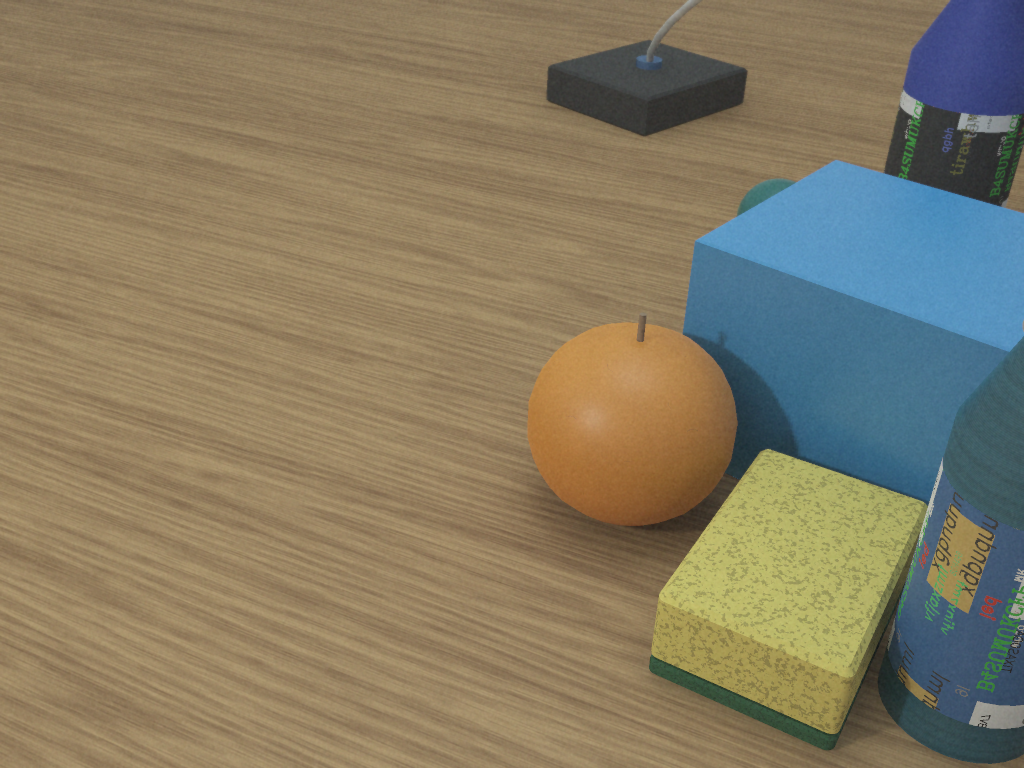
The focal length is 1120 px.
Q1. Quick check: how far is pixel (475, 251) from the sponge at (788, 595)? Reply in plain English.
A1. Approximately 31.3 centimetres.

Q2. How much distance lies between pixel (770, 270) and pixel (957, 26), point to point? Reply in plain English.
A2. It's about 19.6 centimetres.

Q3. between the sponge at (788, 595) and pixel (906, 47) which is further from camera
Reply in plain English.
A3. The farther one is pixel (906, 47).

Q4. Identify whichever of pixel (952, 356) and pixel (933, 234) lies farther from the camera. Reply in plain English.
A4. It's pixel (933, 234).

